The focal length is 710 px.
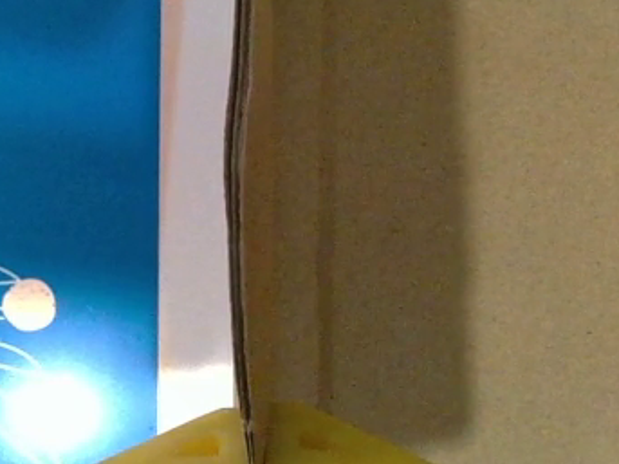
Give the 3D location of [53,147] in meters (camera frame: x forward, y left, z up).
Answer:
(0.468, 0.175, 0.058)

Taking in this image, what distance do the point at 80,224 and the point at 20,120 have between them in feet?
0.268

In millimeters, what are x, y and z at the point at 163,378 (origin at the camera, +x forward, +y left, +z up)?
(507, 105, -104)

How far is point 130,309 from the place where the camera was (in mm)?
495

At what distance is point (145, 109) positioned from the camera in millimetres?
484

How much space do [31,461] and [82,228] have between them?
16.5 cm

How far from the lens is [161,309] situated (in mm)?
502

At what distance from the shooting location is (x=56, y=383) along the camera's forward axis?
19.10 inches

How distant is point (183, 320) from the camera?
50.7cm

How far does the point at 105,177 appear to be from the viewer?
48.1 centimetres

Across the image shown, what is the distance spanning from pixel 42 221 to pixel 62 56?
113mm

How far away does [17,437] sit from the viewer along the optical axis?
0.481 metres

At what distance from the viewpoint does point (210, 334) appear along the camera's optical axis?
514 mm

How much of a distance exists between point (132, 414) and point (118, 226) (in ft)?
0.439

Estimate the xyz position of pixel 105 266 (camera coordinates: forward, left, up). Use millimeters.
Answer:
(487, 142, -24)

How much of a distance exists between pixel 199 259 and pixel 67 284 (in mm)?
93

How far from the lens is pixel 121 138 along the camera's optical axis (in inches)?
18.95
